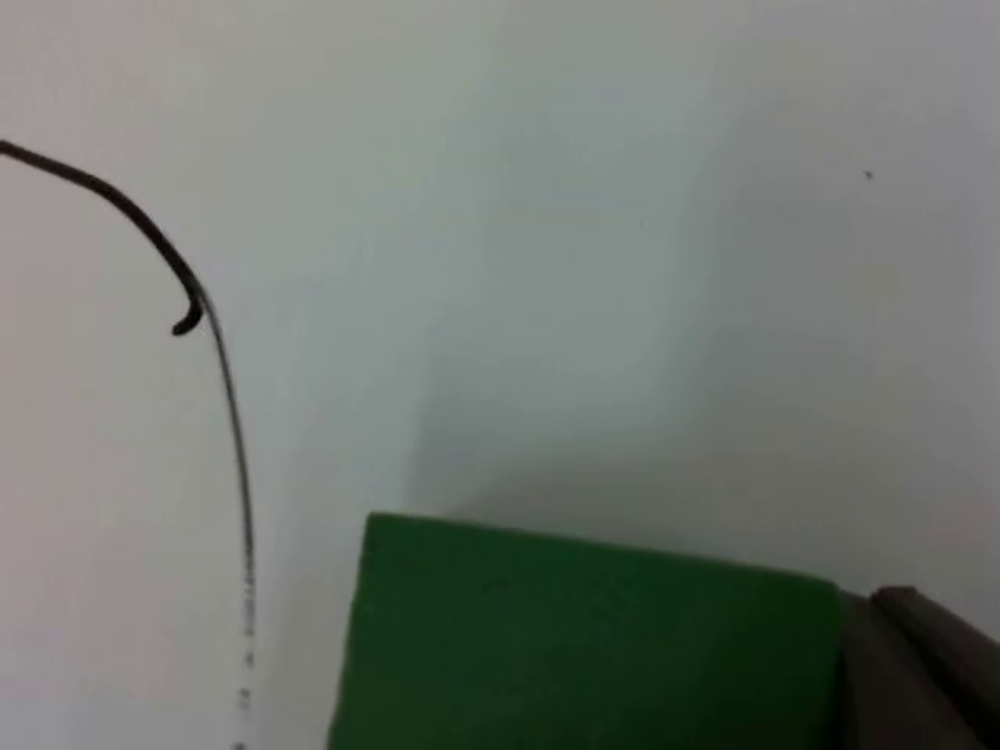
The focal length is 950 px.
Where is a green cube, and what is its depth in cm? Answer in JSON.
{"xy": [578, 639], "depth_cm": 9.8}
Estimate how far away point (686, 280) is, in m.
0.16
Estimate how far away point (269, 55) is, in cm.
17.2
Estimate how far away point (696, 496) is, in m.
0.15
